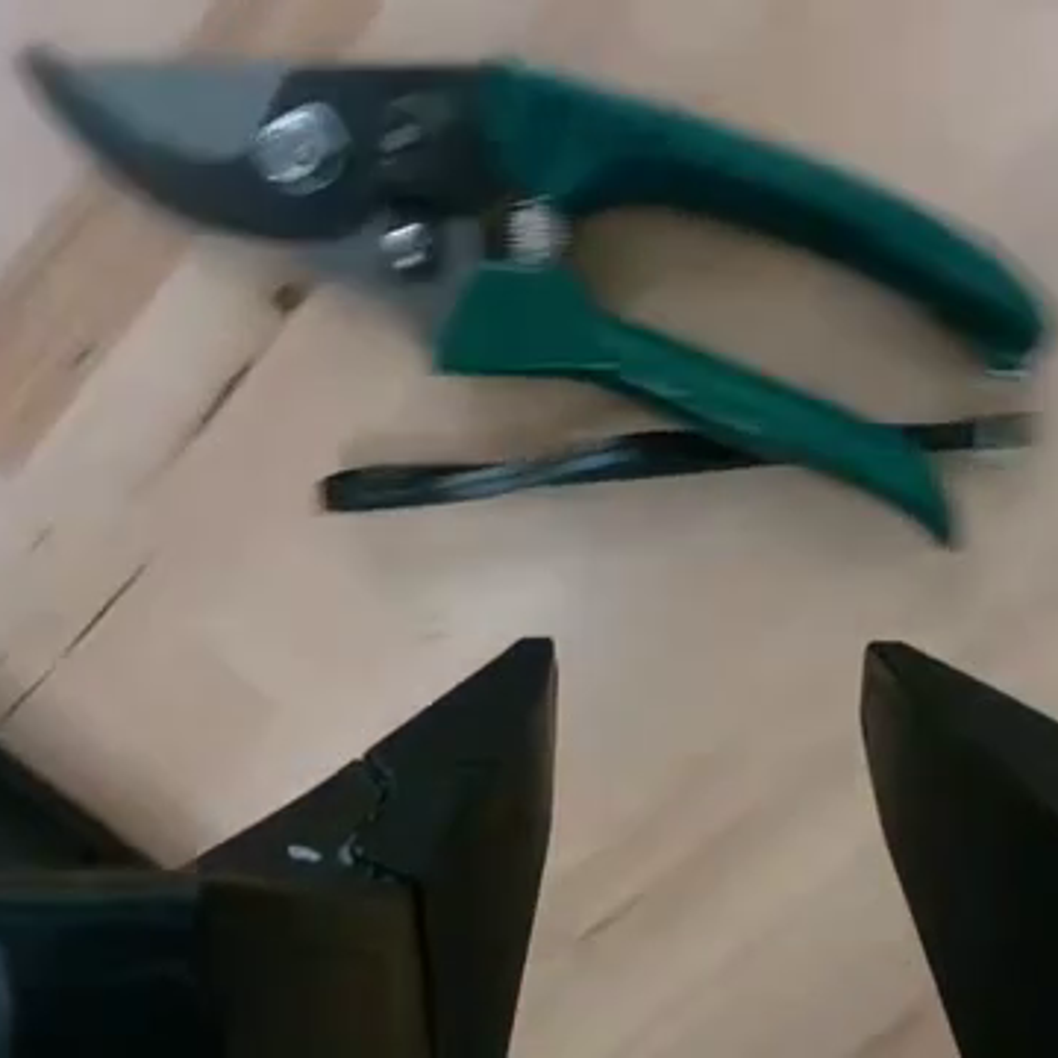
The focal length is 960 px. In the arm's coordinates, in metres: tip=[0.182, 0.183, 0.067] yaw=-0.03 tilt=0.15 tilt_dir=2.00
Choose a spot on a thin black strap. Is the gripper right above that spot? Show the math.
Thin black strap: pixel (650, 465)
Where the gripper would land: (707, 560)
Error right in the picture ≈ -0.011 m
Error up in the picture ≈ 0.019 m
Picture right, in the arm's axes = (cos(yaw), sin(yaw)) = (cos(-0.03), sin(-0.03)) = (1.000, -0.030)
Picture up, in the arm's axes = (-sin(yaw), cos(yaw)) = (0.030, 1.000)
Move = error right × picture right + error up × picture up = -0.011 × (1.000, -0.030) + 0.019 × (0.030, 1.000) = (-0.010, 0.019) m
Target = tip + move = (0.182, 0.183) + (-0.010, 0.019) = (0.172, 0.202) m
Length of the move = √((-0.010)² + 0.019²) = 0.021 m
Lined up (within 0.02 m)? 0.021 ≥ 0.02, so no
